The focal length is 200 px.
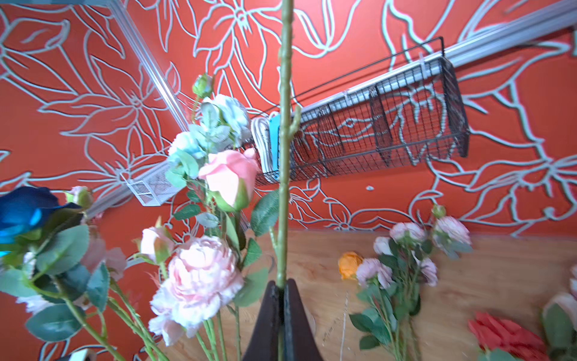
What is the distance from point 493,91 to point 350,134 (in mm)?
265

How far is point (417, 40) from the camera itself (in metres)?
0.372

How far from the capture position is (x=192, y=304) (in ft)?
0.581

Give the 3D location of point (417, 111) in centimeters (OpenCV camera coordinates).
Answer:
(29.0, -12.6, 42.9)

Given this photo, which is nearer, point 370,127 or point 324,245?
point 370,127

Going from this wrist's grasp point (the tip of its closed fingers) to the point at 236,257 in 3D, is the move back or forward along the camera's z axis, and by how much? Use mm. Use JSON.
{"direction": "forward", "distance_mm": 112}

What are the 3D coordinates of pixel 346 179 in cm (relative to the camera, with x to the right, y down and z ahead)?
(19.5, 1.4, 60.7)

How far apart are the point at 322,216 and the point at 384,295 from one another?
0.329m

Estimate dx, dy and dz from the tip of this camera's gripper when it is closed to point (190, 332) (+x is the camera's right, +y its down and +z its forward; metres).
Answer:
(-0.103, 0.119, 0.137)

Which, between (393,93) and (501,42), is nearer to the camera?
(501,42)

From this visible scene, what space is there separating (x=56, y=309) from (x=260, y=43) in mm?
568

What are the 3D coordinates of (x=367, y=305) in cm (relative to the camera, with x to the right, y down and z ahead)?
(19.3, 27.6, 45.3)

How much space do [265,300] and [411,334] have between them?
0.454m

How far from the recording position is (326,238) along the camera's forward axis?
688 millimetres

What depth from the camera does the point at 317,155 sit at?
60.9 centimetres

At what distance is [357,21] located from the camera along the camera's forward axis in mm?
402

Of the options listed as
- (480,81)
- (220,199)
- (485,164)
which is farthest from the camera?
(485,164)

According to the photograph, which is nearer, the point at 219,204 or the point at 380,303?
the point at 219,204

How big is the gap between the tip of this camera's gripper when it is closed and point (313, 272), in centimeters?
55.5

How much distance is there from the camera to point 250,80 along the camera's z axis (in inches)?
23.24

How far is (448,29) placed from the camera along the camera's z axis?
1.135ft

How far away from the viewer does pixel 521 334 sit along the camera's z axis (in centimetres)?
28.8

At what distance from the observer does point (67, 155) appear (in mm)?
570

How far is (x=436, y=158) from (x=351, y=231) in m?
0.318

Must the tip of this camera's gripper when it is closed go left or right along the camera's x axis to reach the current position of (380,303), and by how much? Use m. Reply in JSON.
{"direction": "right", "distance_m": 0.207}

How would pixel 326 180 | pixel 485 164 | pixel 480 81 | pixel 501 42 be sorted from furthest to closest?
1. pixel 326 180
2. pixel 485 164
3. pixel 480 81
4. pixel 501 42

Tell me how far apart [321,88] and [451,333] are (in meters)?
0.525
